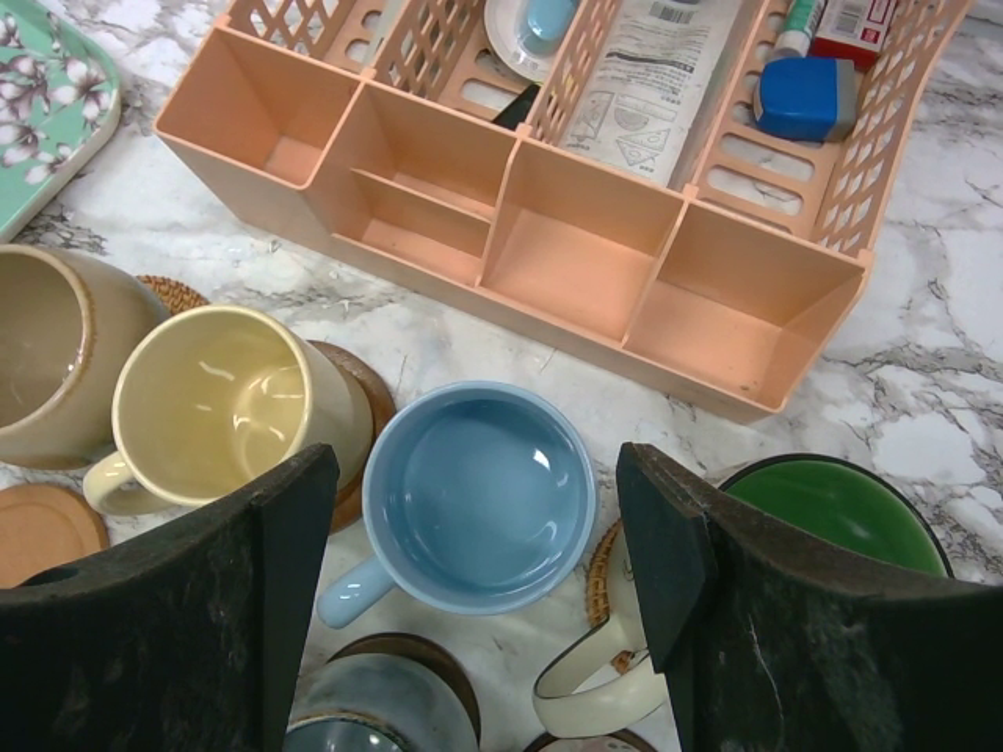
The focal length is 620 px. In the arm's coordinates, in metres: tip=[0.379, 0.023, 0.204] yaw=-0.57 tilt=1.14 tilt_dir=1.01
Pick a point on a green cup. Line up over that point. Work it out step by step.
Green cup: pixel (826, 497)
Spot straight below the gripper: (496, 500)
Gap right in the image ≈ 0.134 m
Gap up in the image ≈ -0.005 m
Image right, in the arm's axes = (cos(yaw), sin(yaw)) = (cos(-0.57), sin(-0.57)) = (0.842, -0.540)
Image up, in the arm's axes = (-sin(yaw), cos(yaw)) = (0.540, 0.842)
Move = gap right × image right + gap up × image up = 0.134 × (0.842, -0.540) + (-0.005) × (0.540, 0.842) = (0.110, -0.077) m
New position = tip + move = (0.379, 0.023) + (0.110, -0.077) = (0.489, -0.054) m
Length of the move = √(0.110² + (-0.077)²) = 0.134 m
Lined up already (within 0.02 m)? 0.134 ≥ 0.02, so no
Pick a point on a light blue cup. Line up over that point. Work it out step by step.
Light blue cup: pixel (478, 486)
Spot straight below the gripper: (496, 500)
Gap right in the image ≈ -0.009 m
Gap up in the image ≈ 0.007 m
Image right, in the arm's axes = (cos(yaw), sin(yaw)) = (cos(-0.57), sin(-0.57)) = (0.842, -0.540)
Image up, in the arm's axes = (-sin(yaw), cos(yaw)) = (0.540, 0.842)
Move = gap right × image right + gap up × image up = -0.009 × (0.842, -0.540) + 0.007 × (0.540, 0.842) = (-0.004, 0.011) m
New position = tip + move = (0.379, 0.023) + (-0.004, 0.011) = (0.375, 0.034) m
Length of the move = √((-0.004)² + 0.011²) = 0.012 m
Lined up already (within 0.02 m)? 0.012 < 0.02, so yes
